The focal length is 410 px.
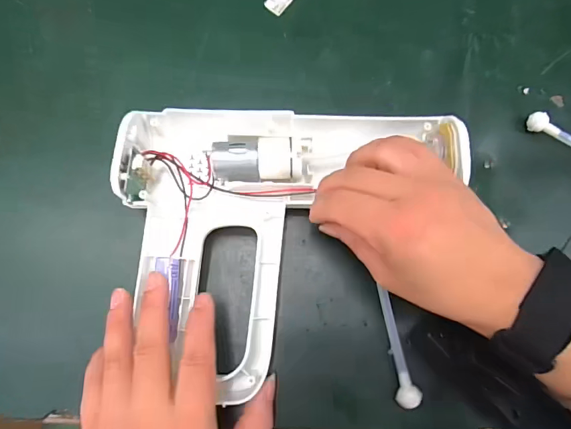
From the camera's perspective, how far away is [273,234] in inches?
10.69

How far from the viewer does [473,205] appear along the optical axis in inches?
8.92

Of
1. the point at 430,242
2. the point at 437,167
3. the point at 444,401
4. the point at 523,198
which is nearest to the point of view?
the point at 430,242

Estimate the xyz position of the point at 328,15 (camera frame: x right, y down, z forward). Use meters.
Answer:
(0.034, -0.156, 0.323)

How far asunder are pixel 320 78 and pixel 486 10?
5.49 inches

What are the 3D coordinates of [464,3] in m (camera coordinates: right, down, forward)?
(0.139, -0.164, 0.320)

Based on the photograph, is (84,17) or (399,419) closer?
(399,419)

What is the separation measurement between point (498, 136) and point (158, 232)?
251 mm

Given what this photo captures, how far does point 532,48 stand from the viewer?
0.32 metres

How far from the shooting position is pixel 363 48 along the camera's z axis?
1.043ft

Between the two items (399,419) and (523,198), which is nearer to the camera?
(399,419)

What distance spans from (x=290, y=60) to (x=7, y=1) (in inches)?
8.85

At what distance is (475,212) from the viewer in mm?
224

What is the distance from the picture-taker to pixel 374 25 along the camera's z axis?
12.68 inches

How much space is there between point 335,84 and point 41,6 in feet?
0.77

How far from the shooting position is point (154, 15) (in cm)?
31.9

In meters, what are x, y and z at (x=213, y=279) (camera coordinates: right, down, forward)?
(-0.049, 0.044, 0.281)

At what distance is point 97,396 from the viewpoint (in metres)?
0.22

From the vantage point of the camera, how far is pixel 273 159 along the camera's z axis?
0.850 feet

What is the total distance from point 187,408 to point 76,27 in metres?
0.29

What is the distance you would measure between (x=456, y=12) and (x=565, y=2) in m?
0.09

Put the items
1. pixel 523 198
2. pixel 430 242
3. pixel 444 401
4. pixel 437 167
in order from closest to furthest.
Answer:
pixel 430 242 → pixel 437 167 → pixel 444 401 → pixel 523 198

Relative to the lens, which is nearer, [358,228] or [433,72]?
[358,228]
